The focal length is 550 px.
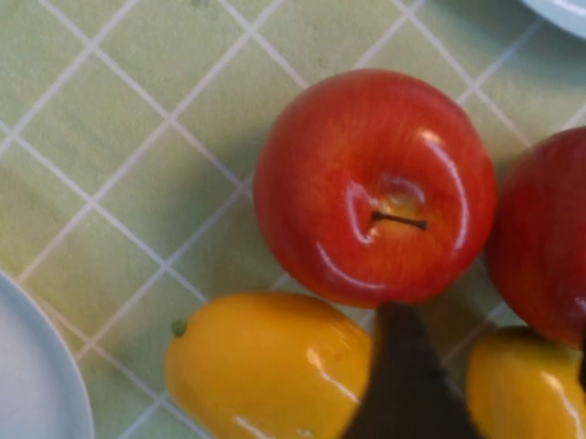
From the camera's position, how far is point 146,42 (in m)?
0.220

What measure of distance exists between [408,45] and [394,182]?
0.284 feet

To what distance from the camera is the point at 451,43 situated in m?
0.224

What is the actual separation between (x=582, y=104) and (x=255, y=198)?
0.480ft

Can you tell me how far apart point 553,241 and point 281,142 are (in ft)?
0.298

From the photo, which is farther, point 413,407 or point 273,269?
point 273,269

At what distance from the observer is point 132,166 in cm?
22.8

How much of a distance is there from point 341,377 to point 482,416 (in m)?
0.058

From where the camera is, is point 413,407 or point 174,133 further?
point 174,133

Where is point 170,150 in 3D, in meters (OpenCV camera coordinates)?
(-0.049, -0.032, 0.228)

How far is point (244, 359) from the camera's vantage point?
0.195m

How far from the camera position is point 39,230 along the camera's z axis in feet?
0.761

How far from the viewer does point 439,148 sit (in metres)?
0.162

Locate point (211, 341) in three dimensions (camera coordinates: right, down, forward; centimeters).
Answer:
(-2.8, 4.1, 19.8)

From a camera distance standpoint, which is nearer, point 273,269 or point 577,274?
point 577,274

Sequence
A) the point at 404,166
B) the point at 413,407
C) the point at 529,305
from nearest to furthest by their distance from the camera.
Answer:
1. the point at 413,407
2. the point at 404,166
3. the point at 529,305

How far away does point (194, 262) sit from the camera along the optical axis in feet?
0.778

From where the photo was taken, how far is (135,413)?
24.9 centimetres

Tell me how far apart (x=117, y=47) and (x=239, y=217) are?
0.083 m

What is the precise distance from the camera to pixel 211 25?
219 mm

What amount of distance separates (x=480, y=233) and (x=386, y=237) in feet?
0.102

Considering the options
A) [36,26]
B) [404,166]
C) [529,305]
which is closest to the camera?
[404,166]

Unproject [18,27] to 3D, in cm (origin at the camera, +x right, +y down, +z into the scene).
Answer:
(-10.5, -7.8, 21.7)
